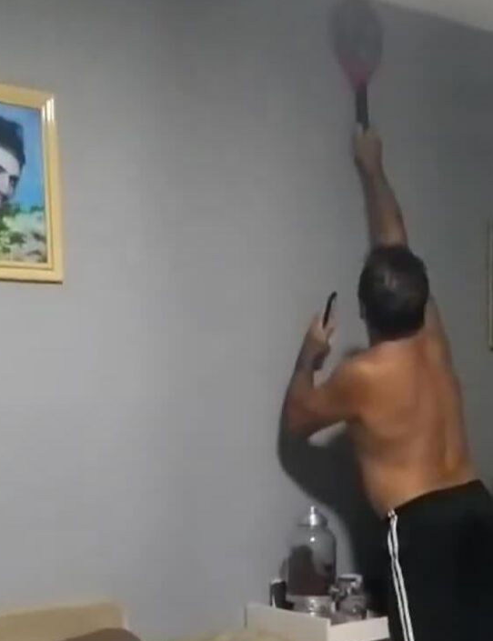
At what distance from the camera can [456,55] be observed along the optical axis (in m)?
3.58

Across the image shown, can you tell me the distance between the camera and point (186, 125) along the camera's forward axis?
2.89 metres

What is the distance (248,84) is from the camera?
3038mm

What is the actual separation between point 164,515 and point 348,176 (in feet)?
3.74

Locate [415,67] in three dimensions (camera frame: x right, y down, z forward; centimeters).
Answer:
(52, -77, 346)

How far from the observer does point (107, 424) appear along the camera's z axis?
2.70 metres

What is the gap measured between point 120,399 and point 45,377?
0.68ft

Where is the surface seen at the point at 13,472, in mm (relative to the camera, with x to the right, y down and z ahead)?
(-528, 344, 2537)

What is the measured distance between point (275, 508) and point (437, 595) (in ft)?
1.63

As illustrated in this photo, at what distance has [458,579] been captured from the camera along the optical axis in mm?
2796

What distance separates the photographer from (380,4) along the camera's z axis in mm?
3383

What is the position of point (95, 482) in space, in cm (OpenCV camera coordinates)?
(-36, 39, 267)

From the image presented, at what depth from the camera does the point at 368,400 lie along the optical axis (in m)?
2.82

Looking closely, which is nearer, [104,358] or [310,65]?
[104,358]

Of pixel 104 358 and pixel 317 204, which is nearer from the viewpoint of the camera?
pixel 104 358

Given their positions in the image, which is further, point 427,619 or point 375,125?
point 375,125

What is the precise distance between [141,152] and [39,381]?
2.08 feet

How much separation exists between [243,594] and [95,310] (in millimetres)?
858

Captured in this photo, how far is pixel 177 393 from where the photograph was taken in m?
2.83

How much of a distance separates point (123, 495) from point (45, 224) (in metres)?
0.68

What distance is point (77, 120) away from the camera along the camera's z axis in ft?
8.81
